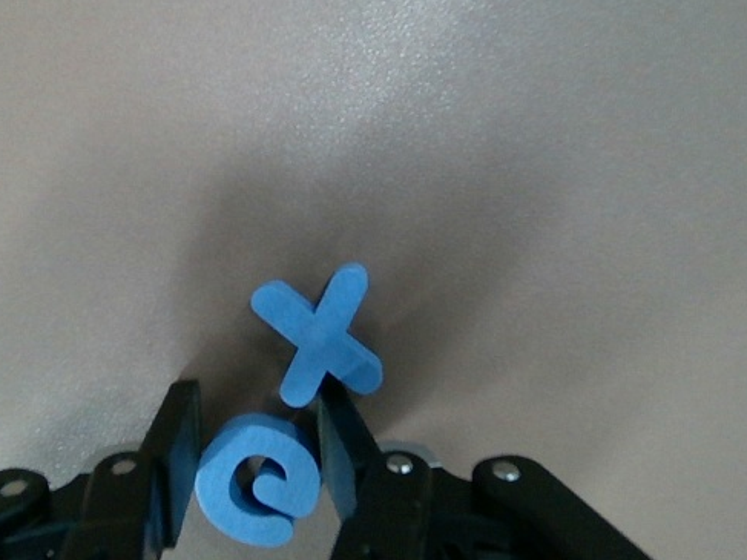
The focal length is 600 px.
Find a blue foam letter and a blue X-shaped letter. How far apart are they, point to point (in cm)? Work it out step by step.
Blue foam letter: at (286, 488), depth ≈ 14.7 cm
Blue X-shaped letter: at (322, 339), depth ≈ 14.6 cm
Gap across the image ≈ 3.9 cm
Depth gap = 14.7 - 14.6 = 0.1 cm
Distance = sqrt(gap across the image^2 + depth gap^2) = sqrt(3.9^2 + 0.1^2) = 3.9 cm
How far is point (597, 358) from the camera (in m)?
0.149
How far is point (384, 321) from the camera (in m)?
0.151
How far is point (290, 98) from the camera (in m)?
0.148
